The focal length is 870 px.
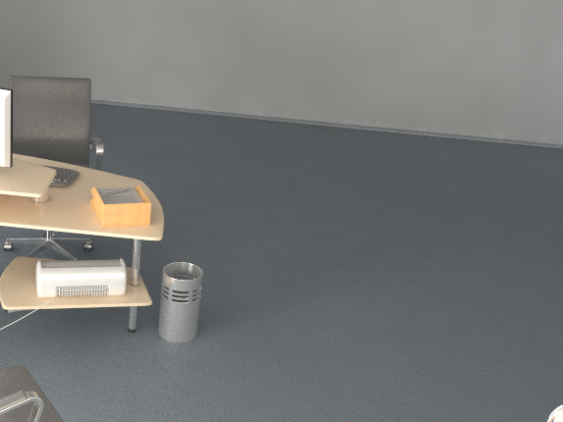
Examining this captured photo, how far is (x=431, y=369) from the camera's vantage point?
4615mm

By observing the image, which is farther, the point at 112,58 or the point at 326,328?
the point at 112,58

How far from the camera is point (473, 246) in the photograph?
618cm

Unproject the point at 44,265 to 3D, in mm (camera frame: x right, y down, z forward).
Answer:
(-1161, 269, 4201)

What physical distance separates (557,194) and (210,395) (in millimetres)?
4296

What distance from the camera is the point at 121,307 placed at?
4.78 meters

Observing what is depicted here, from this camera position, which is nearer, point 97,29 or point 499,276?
point 499,276

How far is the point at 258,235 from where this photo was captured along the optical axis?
233 inches

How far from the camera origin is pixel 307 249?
580cm

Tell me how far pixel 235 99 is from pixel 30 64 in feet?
6.58

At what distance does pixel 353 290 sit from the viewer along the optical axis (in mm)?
5328

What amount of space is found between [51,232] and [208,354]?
138 cm

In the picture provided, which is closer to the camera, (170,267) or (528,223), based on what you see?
(170,267)

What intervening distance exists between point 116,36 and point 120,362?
181 inches

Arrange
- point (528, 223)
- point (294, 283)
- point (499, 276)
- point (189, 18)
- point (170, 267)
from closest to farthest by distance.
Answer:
1. point (170, 267)
2. point (294, 283)
3. point (499, 276)
4. point (528, 223)
5. point (189, 18)

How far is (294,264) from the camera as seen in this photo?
557cm

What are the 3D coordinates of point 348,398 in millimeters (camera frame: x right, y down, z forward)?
(317, 905, 4265)

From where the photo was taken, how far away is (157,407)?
3.99 meters

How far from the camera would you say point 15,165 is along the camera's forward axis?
4.14 m

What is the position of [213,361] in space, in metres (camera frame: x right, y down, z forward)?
(-0.34, 0.76, 4.41)

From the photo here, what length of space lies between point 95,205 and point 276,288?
1498 millimetres

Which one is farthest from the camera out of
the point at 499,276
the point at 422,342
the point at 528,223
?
the point at 528,223

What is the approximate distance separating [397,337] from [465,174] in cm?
308
